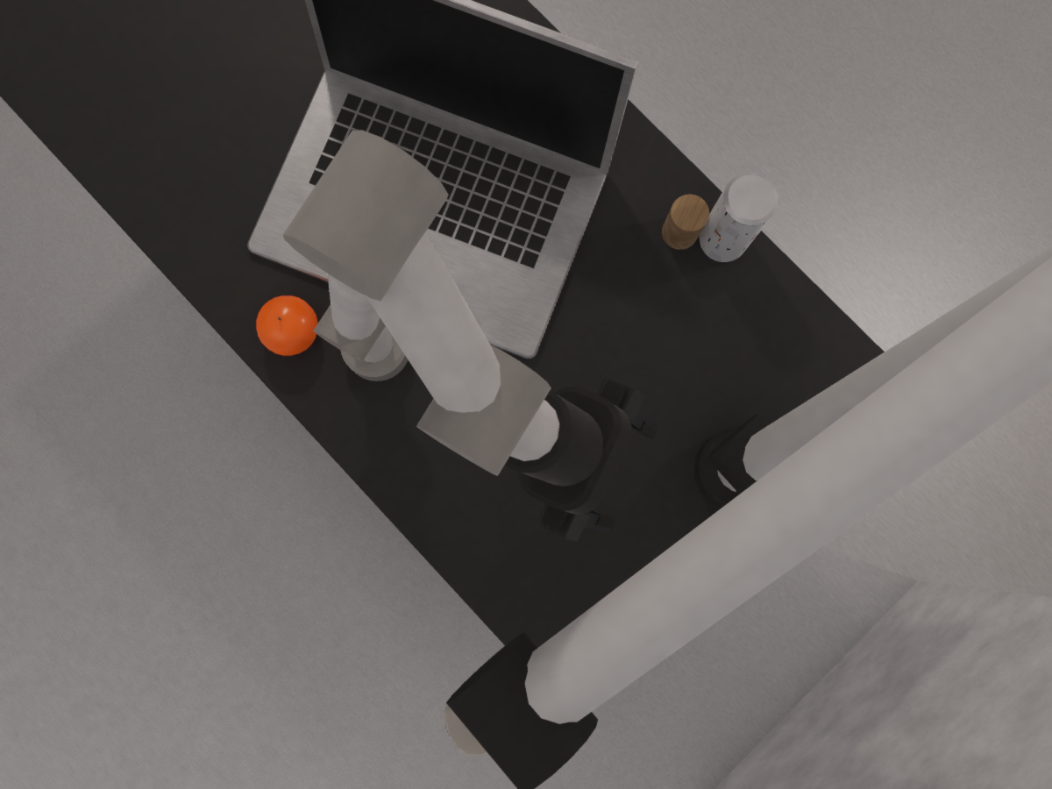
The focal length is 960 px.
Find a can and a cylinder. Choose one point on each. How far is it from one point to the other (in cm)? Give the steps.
Can: pixel (738, 216), depth ≈ 91.7 cm
Cylinder: pixel (685, 222), depth ≈ 98.8 cm
Difference across the image ≈ 4.0 cm
Depth difference = 98.8 - 91.7 = 7.1 cm
Distance = √(difference across the image² + depth difference²) = √(4.0² + 7.1²) = 8.1 cm
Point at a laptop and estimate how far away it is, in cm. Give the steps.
Location: (477, 132)
Edges: (308, 109), (591, 213)
Size in pixels = √((591 - 308)² + (213 - 109)²) = 302 px
Physical size ≈ 33.3 cm
Distance = focal length × physical size / size in pixels = 960 × 33.3 / 302 = 105.9 cm
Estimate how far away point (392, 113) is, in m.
1.059
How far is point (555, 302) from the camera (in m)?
1.030
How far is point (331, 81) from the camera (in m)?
1.064
